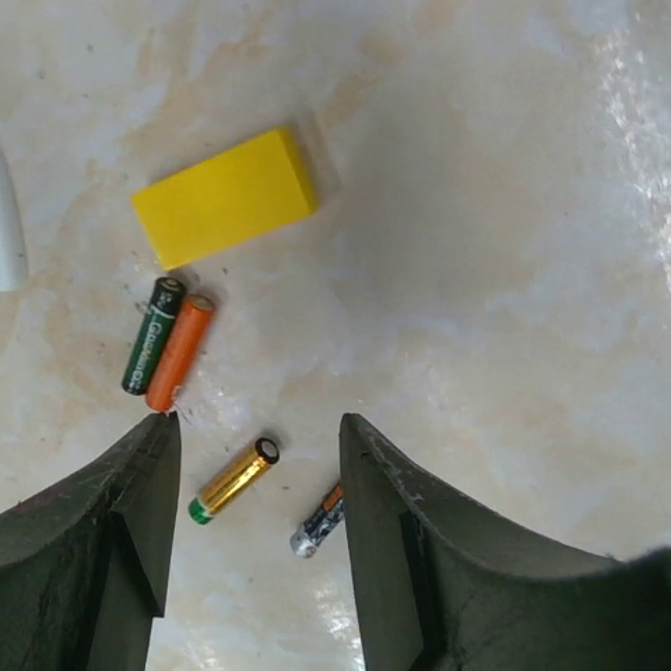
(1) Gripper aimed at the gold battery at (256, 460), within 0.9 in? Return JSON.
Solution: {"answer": false}
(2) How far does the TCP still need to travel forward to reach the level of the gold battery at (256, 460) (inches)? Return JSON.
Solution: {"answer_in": 0.8}
